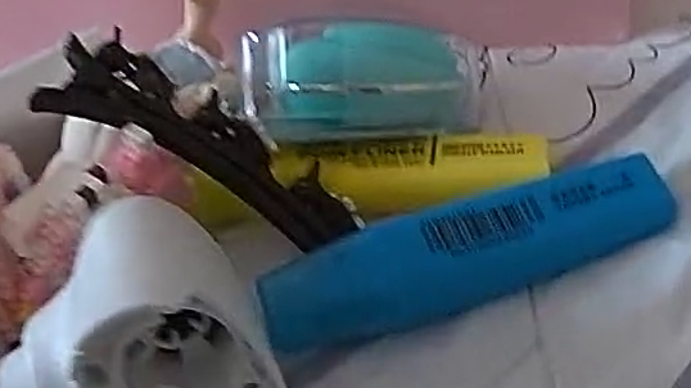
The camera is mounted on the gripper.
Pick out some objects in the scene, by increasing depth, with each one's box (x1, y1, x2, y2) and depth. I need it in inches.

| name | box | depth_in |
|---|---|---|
| blue highlighter | [257, 154, 678, 355] | 6.9 |
| black branched plastic part | [30, 33, 360, 252] | 7.4 |
| yellow highlighter | [193, 135, 551, 229] | 8.1 |
| teal object in clear case | [240, 21, 482, 143] | 8.3 |

